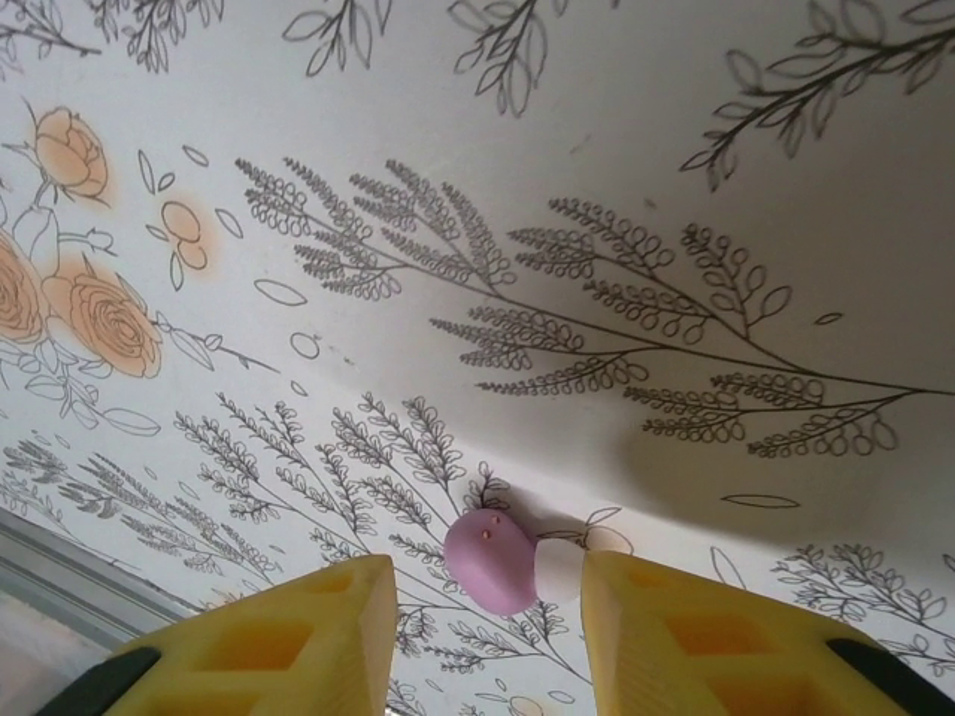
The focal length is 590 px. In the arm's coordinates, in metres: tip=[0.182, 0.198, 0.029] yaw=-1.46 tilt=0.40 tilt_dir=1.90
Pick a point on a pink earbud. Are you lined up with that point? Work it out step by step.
Pink earbud: pixel (490, 561)
Spot straight below the gripper: (530, 492)
Error right in the picture ≈ -0.004 m
Error up in the picture ≈ -0.009 m
Picture right, in the arm's axes = (cos(yaw), sin(yaw)) = (cos(-1.46), sin(-1.46)) = (0.111, -0.994)
Picture up, in the arm's axes = (-sin(yaw), cos(yaw)) = (0.994, 0.111)
Move = error right * picture right + error up * picture up = -0.004 * (0.111, -0.994) + (-0.009) * (0.994, 0.111) = (-0.009, 0.003) m
Target = tip + move = (0.182, 0.198) + (-0.009, 0.003) = (0.173, 0.201) m
Distance to move = sqrt((-0.009)^2 + 0.003^2) = 0.009 m
Lined up (within 0.02 m)? 0.009 < 0.02, so yes
